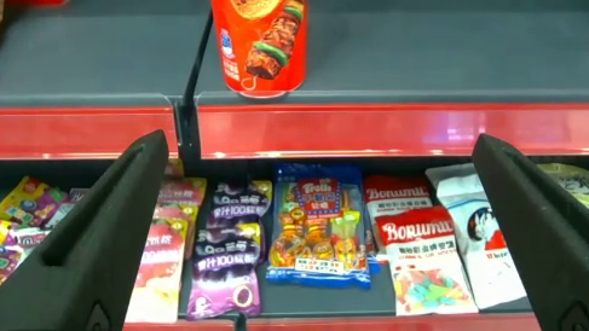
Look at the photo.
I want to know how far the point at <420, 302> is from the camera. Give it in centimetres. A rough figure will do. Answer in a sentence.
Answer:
In this image, the depth of the point at <420, 302> is roughly 60 centimetres.
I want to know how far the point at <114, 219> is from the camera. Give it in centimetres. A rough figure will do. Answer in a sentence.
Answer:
In this image, the depth of the point at <114, 219> is roughly 10 centimetres.
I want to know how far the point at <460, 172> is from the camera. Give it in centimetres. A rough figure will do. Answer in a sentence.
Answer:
In this image, the depth of the point at <460, 172> is roughly 71 centimetres.
